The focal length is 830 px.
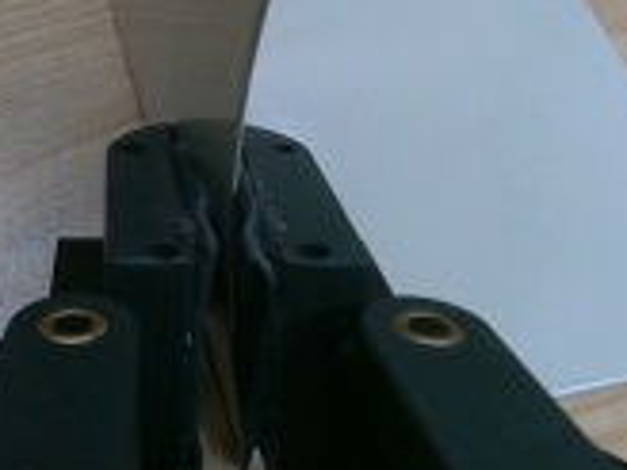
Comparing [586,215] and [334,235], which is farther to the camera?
[586,215]

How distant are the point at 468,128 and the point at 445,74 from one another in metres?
0.011

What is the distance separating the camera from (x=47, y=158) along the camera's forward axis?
113 mm

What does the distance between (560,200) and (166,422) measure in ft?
0.268

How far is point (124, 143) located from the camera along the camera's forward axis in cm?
9.2

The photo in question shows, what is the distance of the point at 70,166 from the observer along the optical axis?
0.371 ft

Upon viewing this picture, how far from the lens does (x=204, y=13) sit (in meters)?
0.085

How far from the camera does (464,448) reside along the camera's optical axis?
0.204 ft

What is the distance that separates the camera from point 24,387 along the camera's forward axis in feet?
0.202

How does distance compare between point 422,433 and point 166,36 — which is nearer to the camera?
point 422,433

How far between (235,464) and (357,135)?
2.16 inches

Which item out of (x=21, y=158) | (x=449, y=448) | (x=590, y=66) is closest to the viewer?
(x=449, y=448)

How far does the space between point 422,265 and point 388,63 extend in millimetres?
36

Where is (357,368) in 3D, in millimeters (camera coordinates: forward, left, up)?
(74, -3, -11)

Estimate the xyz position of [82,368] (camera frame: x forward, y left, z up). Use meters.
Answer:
(0.064, 0.018, -0.011)

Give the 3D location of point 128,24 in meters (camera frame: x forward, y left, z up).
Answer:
(0.122, 0.028, 0.032)

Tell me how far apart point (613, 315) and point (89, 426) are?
0.302 ft

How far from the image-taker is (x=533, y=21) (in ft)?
0.508

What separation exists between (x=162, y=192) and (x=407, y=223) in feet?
0.167

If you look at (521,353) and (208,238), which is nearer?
(208,238)

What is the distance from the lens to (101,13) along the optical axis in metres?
0.127

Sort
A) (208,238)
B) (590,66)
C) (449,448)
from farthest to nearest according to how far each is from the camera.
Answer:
1. (590,66)
2. (208,238)
3. (449,448)

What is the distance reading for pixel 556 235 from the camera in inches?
5.31
